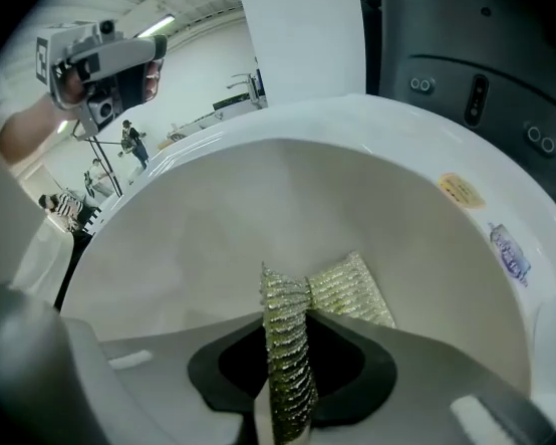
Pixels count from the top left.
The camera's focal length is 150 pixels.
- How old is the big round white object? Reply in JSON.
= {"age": null, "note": "The photo can't show how old it is."}
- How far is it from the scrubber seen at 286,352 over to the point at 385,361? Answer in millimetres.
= 60
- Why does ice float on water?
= Ice is less dense than liquid water because its molecules are spaced farther apart when frozen.
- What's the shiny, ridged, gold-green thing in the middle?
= It looks like a sparkly mesh scrubber, pinched in the middle like a bow.
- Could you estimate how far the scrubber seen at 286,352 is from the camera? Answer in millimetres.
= 76
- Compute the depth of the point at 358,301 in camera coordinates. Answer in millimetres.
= 94
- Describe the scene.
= A wide-angle camera looks across a large, round white surface, with a sparkly gold-green item at the dark gripper tips. At the upper left, a hand holds up a grey device. Behind it is a bright white room with people and a faucet.
